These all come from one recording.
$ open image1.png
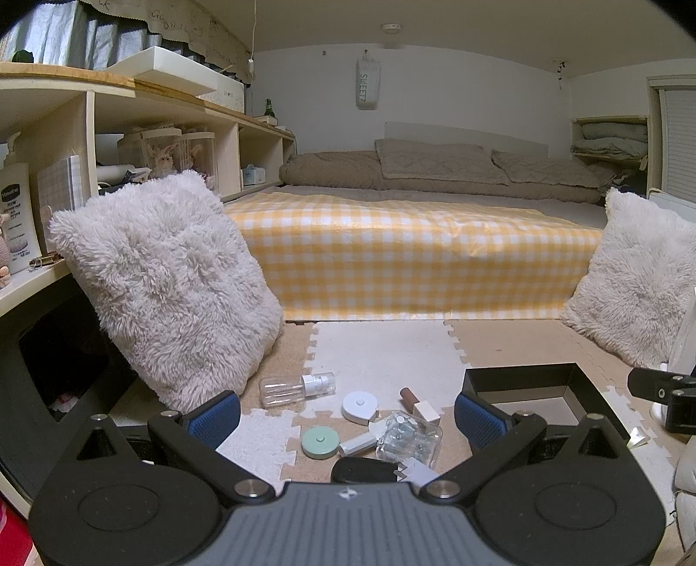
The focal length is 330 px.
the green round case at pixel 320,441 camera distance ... 389 mm
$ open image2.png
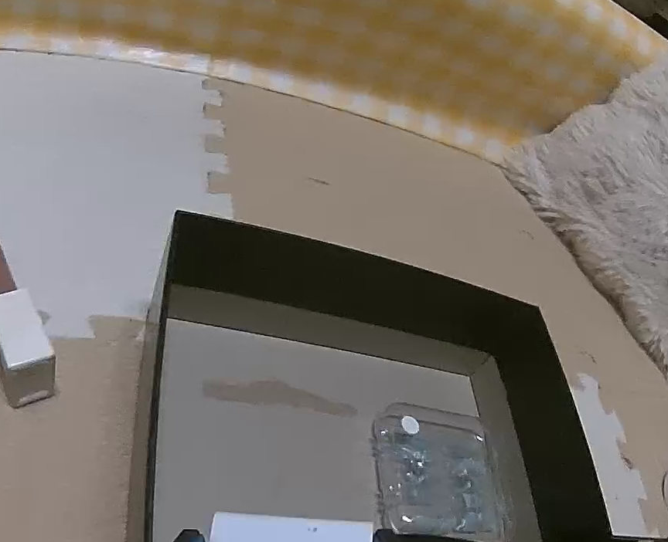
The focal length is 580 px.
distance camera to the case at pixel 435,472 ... 272 mm
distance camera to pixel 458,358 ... 322 mm
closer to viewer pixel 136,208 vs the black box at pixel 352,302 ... the black box at pixel 352,302
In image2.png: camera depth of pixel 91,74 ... 415 mm
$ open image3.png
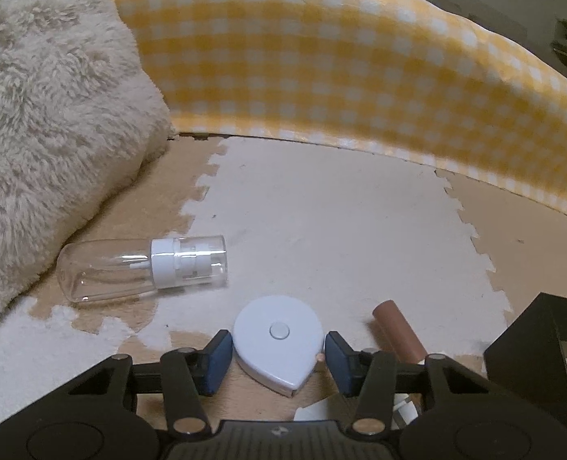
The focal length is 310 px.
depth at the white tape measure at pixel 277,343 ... 154 mm
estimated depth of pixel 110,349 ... 153 mm
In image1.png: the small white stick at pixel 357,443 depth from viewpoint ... 372 mm
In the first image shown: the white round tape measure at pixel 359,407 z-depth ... 442 mm
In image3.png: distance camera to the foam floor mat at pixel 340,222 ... 264 mm
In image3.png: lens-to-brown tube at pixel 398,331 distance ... 159 mm
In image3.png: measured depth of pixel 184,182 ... 294 mm
